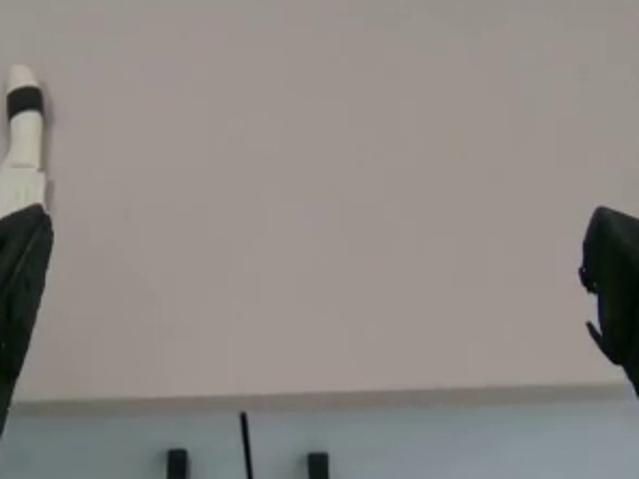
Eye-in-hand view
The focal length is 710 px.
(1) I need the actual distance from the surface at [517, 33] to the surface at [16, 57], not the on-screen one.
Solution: 13.5 inches
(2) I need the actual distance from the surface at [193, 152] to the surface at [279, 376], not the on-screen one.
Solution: 6.1 inches
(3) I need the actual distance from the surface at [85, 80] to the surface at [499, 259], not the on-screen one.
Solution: 11.2 inches
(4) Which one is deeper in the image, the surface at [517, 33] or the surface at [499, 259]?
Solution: The surface at [517, 33]
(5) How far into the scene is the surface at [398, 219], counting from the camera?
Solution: 15.4 inches
